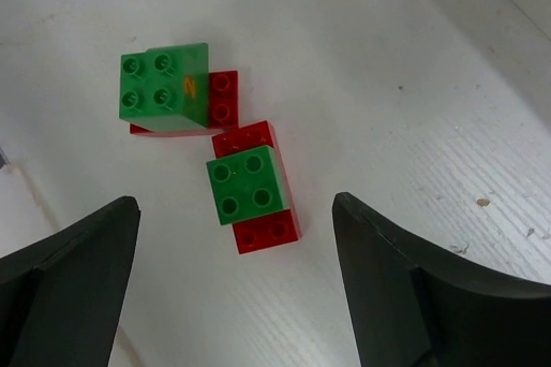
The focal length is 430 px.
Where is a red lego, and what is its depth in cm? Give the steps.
Position in the image: (277, 229)
Edges: (236, 239), (297, 223)
Span in the image = √((297 − 236)² + (239 − 223)²) = 63 px
Actual span ≈ 3.2 cm
Depth = focal length × actual span / span in the image = 430 × 3.2 / 63 = 21.8 cm
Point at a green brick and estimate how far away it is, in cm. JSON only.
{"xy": [163, 89], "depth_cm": 19.1}
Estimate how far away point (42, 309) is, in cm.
8.2
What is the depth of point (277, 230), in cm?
21.0
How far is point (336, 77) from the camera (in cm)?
23.2
